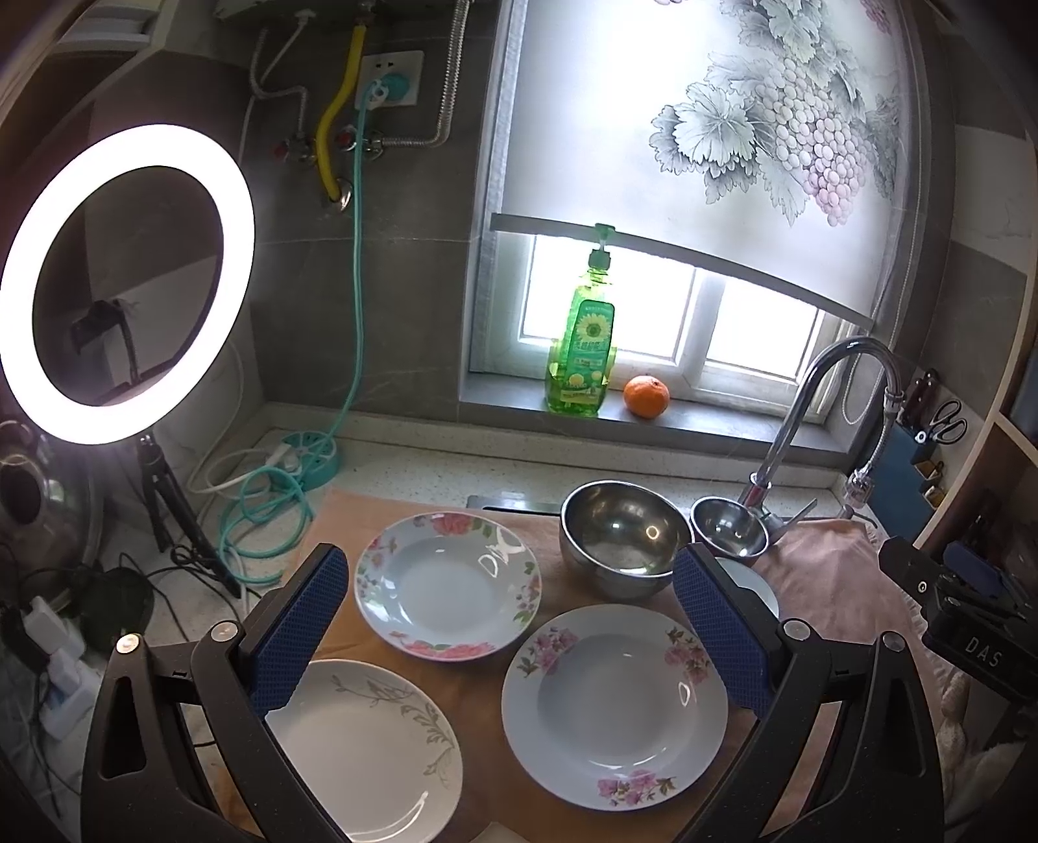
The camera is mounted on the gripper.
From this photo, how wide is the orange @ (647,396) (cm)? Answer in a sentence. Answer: I'd say 7.4 cm.
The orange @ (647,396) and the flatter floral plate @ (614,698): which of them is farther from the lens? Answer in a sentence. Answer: The orange, it's more distant.
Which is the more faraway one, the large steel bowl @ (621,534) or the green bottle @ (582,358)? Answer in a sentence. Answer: The green bottle lies farther out.
